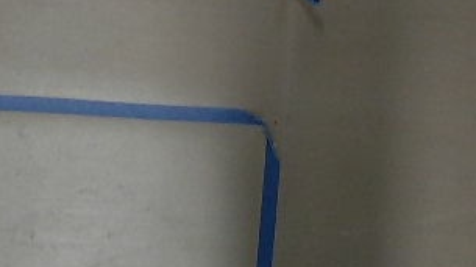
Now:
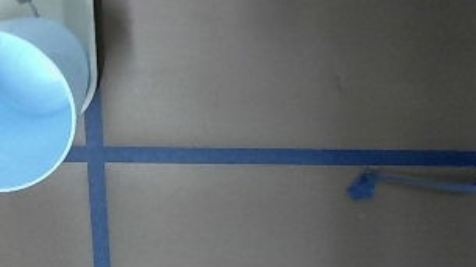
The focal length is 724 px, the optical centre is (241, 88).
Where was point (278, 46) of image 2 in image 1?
out of view
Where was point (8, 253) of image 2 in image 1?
out of view
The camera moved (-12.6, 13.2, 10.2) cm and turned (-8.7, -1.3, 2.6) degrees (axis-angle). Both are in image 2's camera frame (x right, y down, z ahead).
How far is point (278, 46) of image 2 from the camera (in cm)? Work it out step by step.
In image 1: out of view, so can't triangulate
Depth by eye ≈ 39.2 cm
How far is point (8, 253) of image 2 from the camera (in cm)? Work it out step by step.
In image 1: out of view, so can't triangulate
Depth by eye ≈ 43.4 cm
